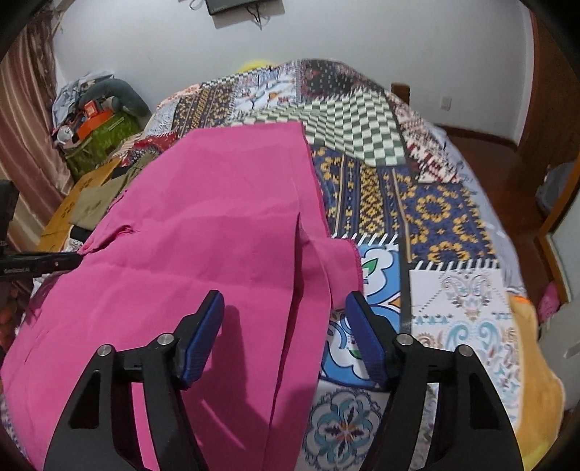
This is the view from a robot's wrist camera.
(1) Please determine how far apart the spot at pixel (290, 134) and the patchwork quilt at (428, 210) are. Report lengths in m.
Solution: 0.189
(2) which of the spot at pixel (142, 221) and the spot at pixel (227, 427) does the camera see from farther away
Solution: spot at pixel (142, 221)
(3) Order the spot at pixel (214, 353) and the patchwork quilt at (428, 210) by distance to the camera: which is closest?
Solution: spot at pixel (214, 353)
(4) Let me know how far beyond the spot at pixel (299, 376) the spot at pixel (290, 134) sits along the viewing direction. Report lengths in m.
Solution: 0.155
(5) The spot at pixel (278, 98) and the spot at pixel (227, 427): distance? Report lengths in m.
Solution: 0.533
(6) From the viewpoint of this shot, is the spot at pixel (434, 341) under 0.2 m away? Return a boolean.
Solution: True
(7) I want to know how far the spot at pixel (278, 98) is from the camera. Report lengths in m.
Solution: 0.424
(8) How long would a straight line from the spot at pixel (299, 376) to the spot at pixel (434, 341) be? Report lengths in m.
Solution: 0.098
